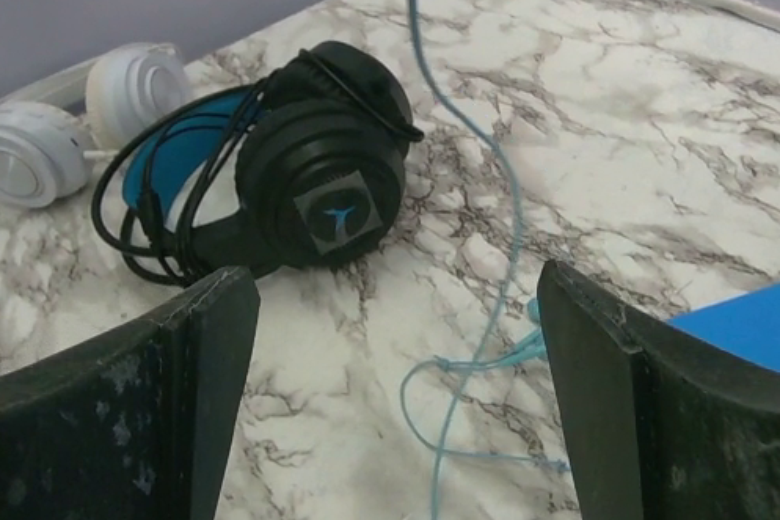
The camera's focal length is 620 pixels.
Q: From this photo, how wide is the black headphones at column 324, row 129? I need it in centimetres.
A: I'd estimate 19.8 centimetres.
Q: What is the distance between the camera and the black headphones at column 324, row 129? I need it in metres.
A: 0.336 metres or so.
